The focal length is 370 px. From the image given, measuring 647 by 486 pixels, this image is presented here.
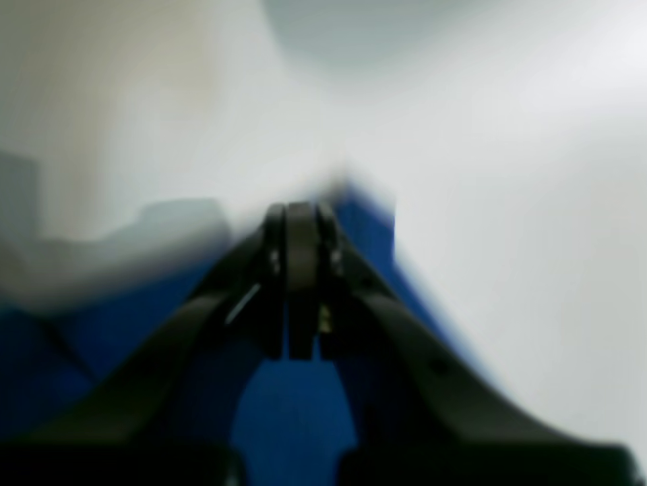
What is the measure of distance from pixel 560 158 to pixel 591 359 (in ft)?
0.399

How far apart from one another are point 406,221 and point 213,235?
0.321ft

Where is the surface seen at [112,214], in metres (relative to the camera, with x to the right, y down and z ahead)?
(-0.087, -0.012, 0.144)

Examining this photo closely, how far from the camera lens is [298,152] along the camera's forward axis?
6.86 inches

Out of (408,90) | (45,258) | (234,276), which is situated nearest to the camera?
(234,276)

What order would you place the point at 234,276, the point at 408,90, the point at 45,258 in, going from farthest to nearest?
1. the point at 408,90
2. the point at 45,258
3. the point at 234,276

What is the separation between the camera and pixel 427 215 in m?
0.198

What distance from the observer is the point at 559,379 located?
8.77 inches

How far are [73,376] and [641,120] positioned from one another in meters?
0.354

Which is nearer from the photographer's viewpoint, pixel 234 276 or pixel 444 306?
pixel 234 276

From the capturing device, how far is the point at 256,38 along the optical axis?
172mm

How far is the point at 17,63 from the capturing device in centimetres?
13.7

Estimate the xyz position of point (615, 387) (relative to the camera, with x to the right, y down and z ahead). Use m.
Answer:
(0.179, 0.088, 0.235)

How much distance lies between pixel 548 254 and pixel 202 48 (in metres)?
0.216

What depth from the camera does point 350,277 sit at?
0.089m

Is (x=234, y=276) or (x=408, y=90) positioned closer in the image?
(x=234, y=276)

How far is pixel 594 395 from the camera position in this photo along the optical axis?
230 mm

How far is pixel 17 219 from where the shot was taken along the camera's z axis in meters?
0.133

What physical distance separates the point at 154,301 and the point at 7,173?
0.075 m

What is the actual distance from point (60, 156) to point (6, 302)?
2.40 inches

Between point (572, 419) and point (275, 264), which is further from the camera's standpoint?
point (572, 419)

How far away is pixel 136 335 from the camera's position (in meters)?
0.145

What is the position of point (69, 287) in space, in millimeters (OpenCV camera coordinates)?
(-102, 18, 138)
